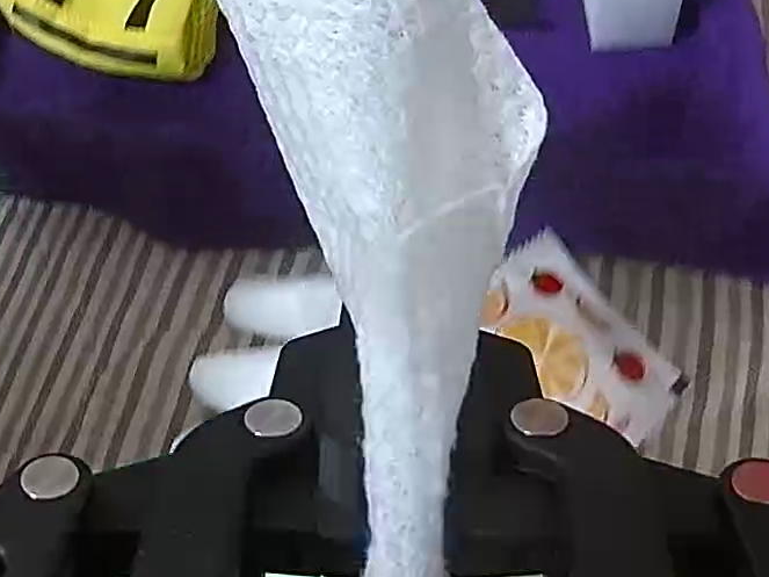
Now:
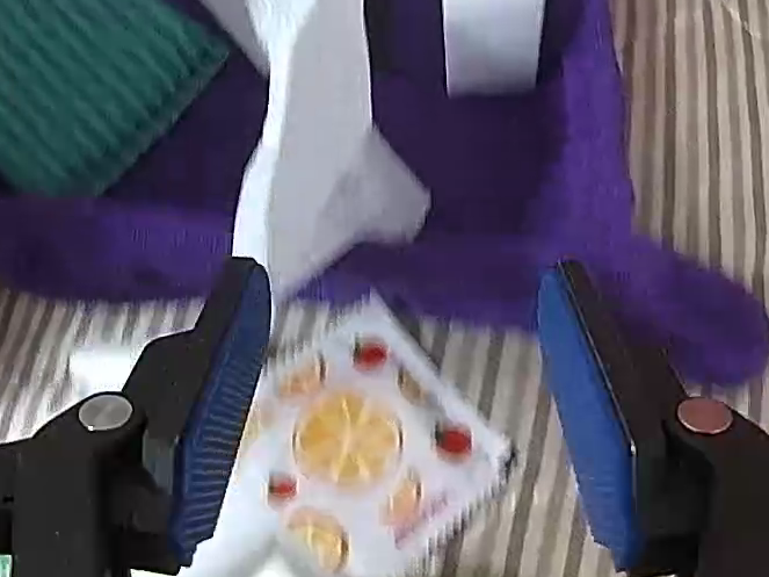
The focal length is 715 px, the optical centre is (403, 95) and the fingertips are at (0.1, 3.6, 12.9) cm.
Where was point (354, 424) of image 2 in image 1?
[543, 346]
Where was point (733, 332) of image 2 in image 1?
out of view
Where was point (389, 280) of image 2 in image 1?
[559, 215]
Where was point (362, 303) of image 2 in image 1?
[537, 238]
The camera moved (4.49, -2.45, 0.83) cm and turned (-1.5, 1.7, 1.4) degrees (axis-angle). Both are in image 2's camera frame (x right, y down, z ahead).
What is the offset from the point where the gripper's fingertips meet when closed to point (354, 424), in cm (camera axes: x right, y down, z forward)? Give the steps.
In image 1: (543, 346)
Lens distortion: significant, but it mostly cancels in the depth
Corrected for the turn = (543, 346) rotated by (1.5, -1.7, -1.4) degrees = (526, 321)
Parallax in x = 526 - 354 = 172 px
Pixels from centre = 526 - 403 = 123 px
Depth = (focal length * move right - pixels from centre * move ahead) / parallax = (715 * 4.49 - 123 * 0.83) / 172 = (3210.35 - 102.09) / 172 = 3108.26 / 172 = 18.1 cm
Right of the camera ~ -1.3 cm
Down from the camera ~ 9.0 cm
From the fingertips = (right, down, depth) - fingertips = (-1.3, 9.0, 18.1) - (0.1, 3.6, 12.9) = (-1.4, 5.4, 5.2) cm
Between the fingers? no
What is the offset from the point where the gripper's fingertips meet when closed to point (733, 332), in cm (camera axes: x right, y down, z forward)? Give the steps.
In image 1: out of view, so can't triangulate
Estimated depth ~ 16.9 cm
Right of the camera ~ 8.8 cm
Down from the camera ~ 6.3 cm
From the fingertips = (right, down, depth) - fingertips = (8.8, 6.3, 16.9) - (0.1, 3.6, 12.9) = (8.7, 2.7, 4.0) cm
Between the fingers? no
